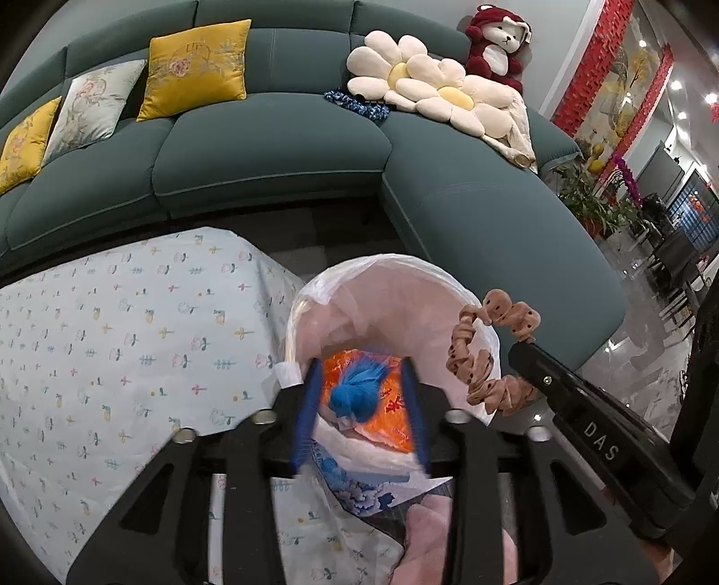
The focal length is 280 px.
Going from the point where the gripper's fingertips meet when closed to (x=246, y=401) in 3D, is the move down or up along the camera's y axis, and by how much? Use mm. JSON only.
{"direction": "down", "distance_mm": 74}

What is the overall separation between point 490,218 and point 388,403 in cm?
51.2

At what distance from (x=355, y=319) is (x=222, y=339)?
0.677 feet

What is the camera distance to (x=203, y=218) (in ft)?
2.853

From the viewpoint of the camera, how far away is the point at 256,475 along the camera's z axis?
0.053 metres

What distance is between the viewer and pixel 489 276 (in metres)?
0.518

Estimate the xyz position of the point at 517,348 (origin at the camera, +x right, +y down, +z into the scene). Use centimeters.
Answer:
(9.6, 3.5, 14.8)

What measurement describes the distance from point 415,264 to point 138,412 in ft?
1.251

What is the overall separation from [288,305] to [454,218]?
1.360ft

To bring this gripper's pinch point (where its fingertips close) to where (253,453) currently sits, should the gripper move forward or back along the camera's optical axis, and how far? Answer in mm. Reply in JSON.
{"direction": "back", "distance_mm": 70}

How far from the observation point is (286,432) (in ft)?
0.242

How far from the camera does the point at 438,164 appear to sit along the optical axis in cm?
69.8

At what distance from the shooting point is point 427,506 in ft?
1.158

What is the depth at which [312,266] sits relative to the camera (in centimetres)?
92.3

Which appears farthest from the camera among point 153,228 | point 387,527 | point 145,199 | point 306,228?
point 306,228

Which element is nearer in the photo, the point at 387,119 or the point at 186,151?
the point at 186,151

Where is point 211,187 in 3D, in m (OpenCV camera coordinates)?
(-0.393, -0.274, 0.616)

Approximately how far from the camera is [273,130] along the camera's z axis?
649mm

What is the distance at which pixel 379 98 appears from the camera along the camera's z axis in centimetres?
94.1

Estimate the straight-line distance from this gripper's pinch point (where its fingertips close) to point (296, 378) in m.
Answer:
0.128

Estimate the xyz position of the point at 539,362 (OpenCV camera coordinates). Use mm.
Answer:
(99, 38, 126)

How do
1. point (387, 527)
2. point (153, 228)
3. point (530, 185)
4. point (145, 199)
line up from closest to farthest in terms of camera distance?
point (387, 527), point (145, 199), point (153, 228), point (530, 185)

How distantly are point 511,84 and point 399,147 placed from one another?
1.109 meters

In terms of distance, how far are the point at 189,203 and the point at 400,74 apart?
1.011 meters

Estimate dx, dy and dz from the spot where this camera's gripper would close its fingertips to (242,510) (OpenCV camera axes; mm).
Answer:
(-25, 12, -89)

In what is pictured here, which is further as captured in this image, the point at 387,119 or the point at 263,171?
the point at 387,119

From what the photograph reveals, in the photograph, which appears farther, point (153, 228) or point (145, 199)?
point (153, 228)
